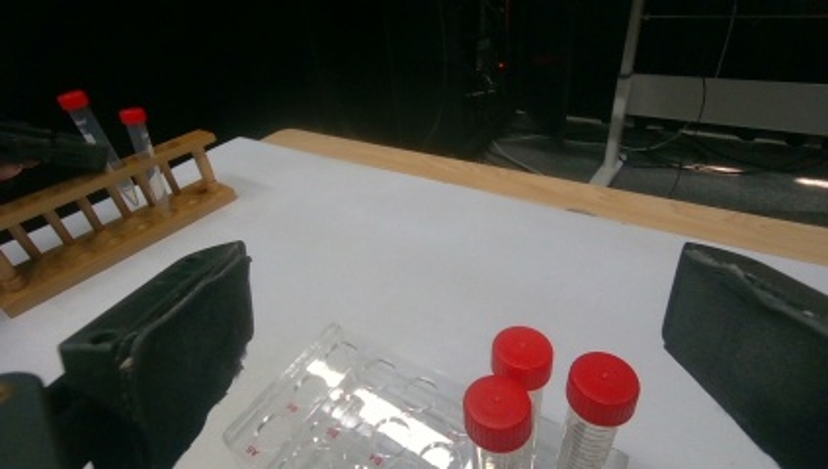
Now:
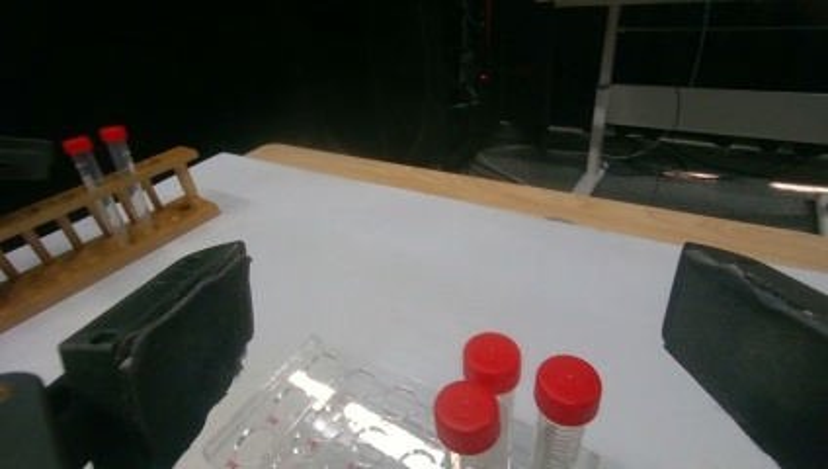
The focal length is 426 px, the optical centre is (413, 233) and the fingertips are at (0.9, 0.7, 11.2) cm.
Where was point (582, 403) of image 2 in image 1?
[619, 403]
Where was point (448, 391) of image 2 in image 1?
[478, 386]
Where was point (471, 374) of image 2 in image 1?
[501, 369]
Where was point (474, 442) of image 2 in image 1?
[506, 440]
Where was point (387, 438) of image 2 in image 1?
[409, 430]
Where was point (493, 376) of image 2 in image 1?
[524, 371]
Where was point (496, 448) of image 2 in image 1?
[525, 446]
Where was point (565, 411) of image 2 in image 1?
[600, 411]
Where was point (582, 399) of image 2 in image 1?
[619, 399]
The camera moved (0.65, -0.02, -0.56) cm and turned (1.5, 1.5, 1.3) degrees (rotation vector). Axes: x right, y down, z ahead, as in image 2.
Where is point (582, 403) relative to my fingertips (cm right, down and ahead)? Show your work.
In image 1: (619, 403)
Lens distortion: small
Corrected for the turn = (619, 403) rotated by (-1.5, -1.5, -1.3) degrees = (611, 409)
Shift in x = 611 − 582 = 29 px
Pixels from centre = 611 − 413 = 198 px
Depth = (focal length × move right − pixels from centre × move ahead) / shift = (426 × 0.65 − 198 × (-0.56)) / 29 = (276.9 − (-110.88)) / 29 = 387.78 / 29 = 13.4 cm
Right of the camera = (x − centre x) × depth / focal length = (582 − 413) × 13.4 / 426 = 5.3 cm
Down from the camera = (y − centre y) × depth / focal length = (403 − 233) × 13.4 / 426 = 5.3 cm
Offset = (right, down, depth) − fingertips = (5.3, 5.3, 13.4) − (0.9, 0.7, 11.2) = (4.4, 4.6, 2.2) cm
Is that point where the fingertips would close? no
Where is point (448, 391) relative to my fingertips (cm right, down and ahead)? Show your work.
In image 1: (478, 386)
Lens distortion: small
Corrected for the turn = (478, 386) rotated by (-1.5, -1.5, -1.3) degrees = (471, 397)
Shift in x = 471 − 448 = 23 px
Pixels from centre = 471 − 413 = 58 px
Depth = (focal length × move right − pixels from centre × move ahead) / shift = (426 × 0.65 − 58 × (-0.56)) / 23 = (276.9 − (-32.48)) / 23 = 309.38 / 23 = 13.5 cm
Right of the camera = (x − centre x) × depth / focal length = (448 − 413) × 13.5 / 426 = 1.1 cm
Down from the camera = (y − centre y) × depth / focal length = (391 − 233) × 13.5 / 426 = 5.0 cm
Offset = (right, down, depth) − fingertips = (1.1, 5.0, 13.5) − (0.9, 0.7, 11.2) = (0.2, 4.3, 2.3) cm
Is that point where the fingertips would close? no
